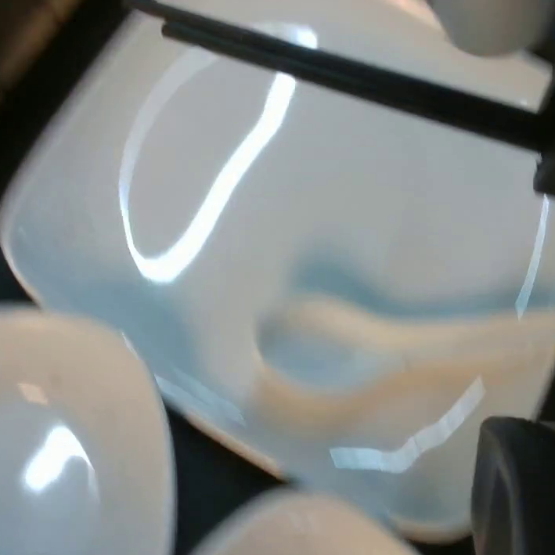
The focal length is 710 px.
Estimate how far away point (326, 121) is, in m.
0.341
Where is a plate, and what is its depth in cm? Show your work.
Position in the image: (248, 192)
Endpoints: (36, 145), (547, 381)
Apparent size = √((547 - 36)² + (381 - 145)²) = 563 px
Physical size ≈ 24.7 cm
Distance from the camera = focal length × physical size / apparent size = 710 × 24.7 / 563 = 31.1 cm
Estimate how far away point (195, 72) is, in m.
0.336
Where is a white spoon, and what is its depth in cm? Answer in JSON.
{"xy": [389, 365], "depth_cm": 30.7}
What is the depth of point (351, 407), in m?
0.299
